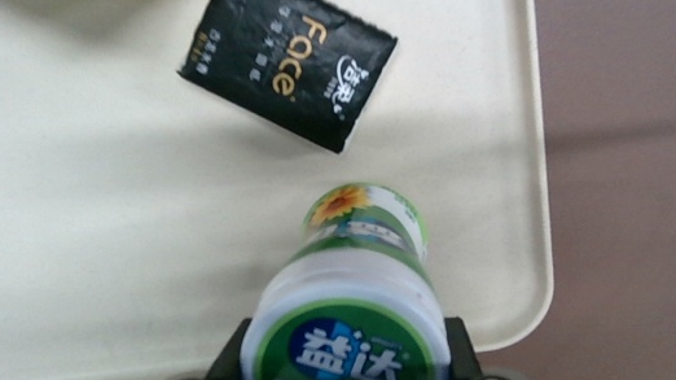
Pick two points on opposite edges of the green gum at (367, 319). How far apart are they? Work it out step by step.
Physical size ~ 5.0 cm
Endpoints: (241, 348), (438, 304)
Size in the image = sqrt((438 - 241)**2 + (348 - 304)**2) = 202 px
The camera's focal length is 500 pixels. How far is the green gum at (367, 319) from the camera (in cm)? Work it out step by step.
Depth = focal length * physical size / size in the image = 500 * 5.0 / 202 = 12.4 cm
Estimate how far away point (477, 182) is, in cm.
23.8
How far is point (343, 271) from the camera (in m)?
0.122
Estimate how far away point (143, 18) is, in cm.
21.7
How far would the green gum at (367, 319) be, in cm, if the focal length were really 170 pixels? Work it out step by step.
Depth = focal length * physical size / size in the image = 170 * 5.0 / 202 = 4.2 cm
